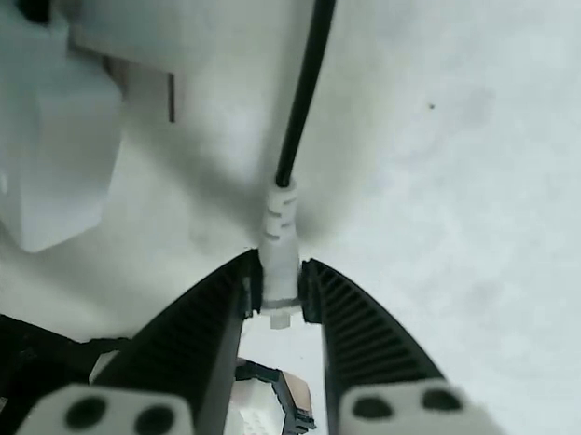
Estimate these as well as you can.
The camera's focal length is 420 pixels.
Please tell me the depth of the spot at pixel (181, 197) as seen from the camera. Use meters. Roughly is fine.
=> 0.12 m from the camera.
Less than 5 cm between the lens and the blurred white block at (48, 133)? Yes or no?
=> no
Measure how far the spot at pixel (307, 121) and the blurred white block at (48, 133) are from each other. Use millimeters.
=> I get 52 mm.
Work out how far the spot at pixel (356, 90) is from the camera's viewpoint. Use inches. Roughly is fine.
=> The spot at pixel (356, 90) sits about 3 in away.
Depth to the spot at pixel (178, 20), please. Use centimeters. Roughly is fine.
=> 8 cm or so.
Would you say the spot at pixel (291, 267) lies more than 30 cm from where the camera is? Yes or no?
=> no
